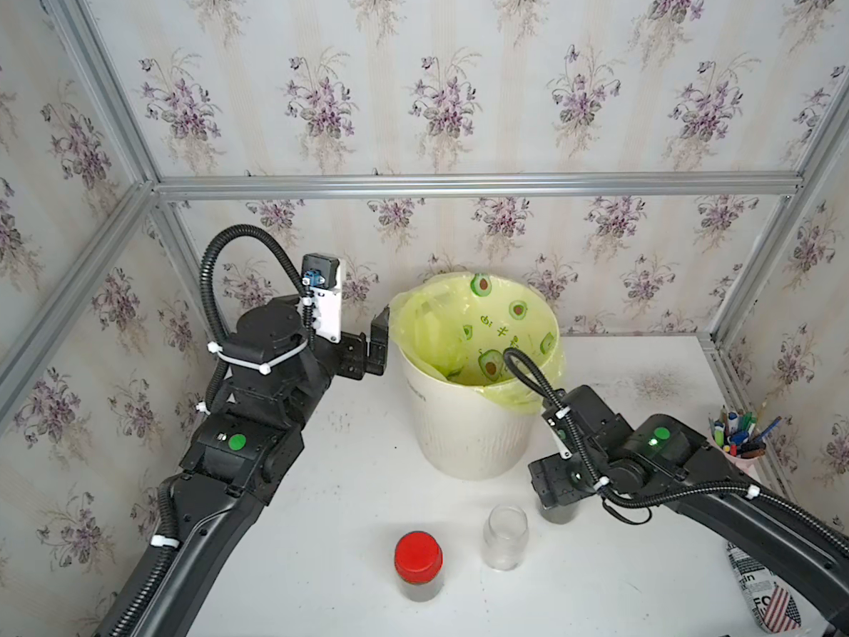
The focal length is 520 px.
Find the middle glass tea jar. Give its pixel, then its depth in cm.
(503, 543), 89.5 cm
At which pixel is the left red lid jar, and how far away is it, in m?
(419, 556), 0.772 m
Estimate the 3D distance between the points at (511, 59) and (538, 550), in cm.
82.0
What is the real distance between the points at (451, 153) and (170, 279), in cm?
62.0
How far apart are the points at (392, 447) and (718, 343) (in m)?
0.83
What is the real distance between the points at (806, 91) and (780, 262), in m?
0.32
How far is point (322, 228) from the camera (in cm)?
106.7
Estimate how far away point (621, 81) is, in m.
0.87
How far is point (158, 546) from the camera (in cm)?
41.7
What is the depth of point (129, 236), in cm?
85.8
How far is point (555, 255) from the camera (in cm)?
113.1
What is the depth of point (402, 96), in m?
0.88
